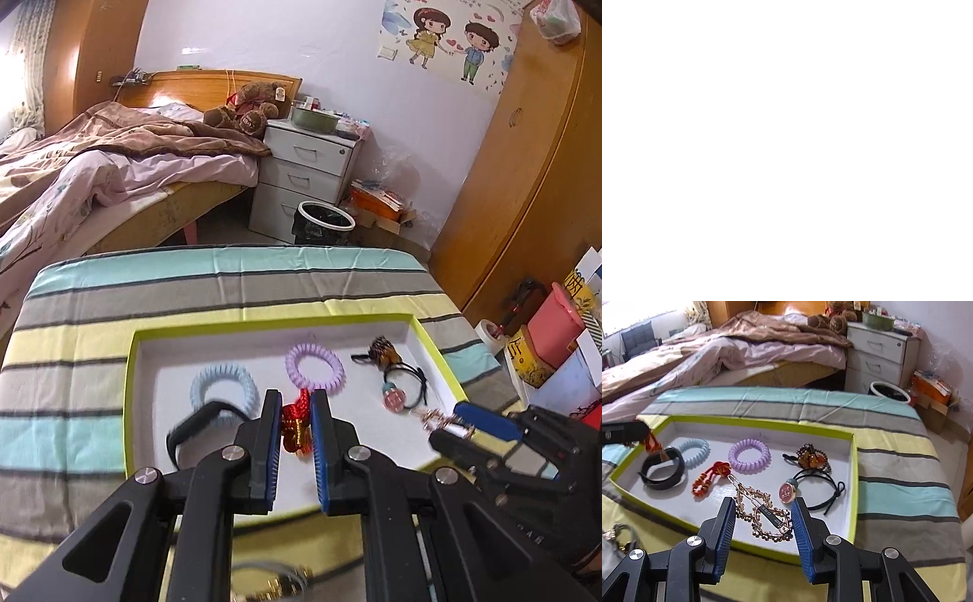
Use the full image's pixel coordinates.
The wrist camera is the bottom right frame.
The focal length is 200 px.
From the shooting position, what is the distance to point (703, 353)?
25.85 inches

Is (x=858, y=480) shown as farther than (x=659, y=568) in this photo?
Yes

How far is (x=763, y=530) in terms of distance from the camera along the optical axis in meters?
0.120

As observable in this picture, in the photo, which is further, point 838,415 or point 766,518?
point 838,415

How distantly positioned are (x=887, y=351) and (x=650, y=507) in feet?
4.030

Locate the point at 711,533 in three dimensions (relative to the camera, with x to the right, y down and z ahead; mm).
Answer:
(-34, 38, 80)

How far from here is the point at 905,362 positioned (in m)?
0.932

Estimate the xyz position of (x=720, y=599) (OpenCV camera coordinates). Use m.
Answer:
(-0.050, 0.123, 0.122)

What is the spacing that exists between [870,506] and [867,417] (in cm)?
17.3

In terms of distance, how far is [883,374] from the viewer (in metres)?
1.032

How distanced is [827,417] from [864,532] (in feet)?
0.630

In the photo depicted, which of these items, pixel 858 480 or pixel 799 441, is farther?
pixel 799 441

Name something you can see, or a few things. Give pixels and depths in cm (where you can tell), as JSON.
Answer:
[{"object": "shallow tray", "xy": [854, 482], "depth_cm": 17.7}, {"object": "gold chain hair clip", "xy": [763, 516]}]

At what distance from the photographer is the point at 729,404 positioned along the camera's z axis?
35.1cm

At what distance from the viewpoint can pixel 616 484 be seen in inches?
6.51

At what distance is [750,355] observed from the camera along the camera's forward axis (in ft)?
2.803

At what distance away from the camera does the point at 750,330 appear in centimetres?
108.1

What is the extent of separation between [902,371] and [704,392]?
1083 millimetres
